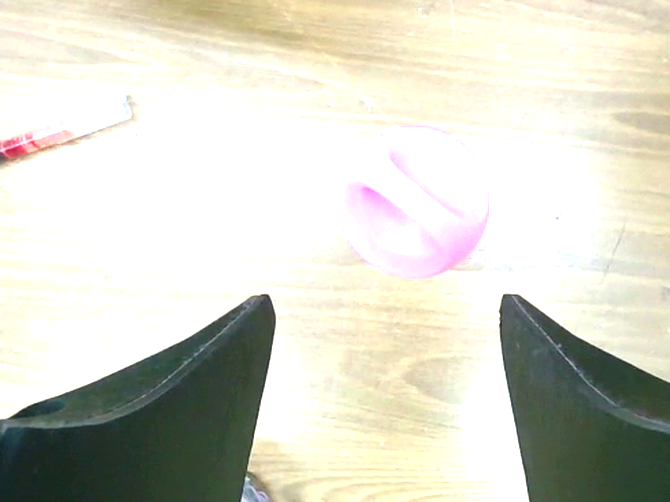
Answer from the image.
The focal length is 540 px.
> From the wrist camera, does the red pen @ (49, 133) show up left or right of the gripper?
left
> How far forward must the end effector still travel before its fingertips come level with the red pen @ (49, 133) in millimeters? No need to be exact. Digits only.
132
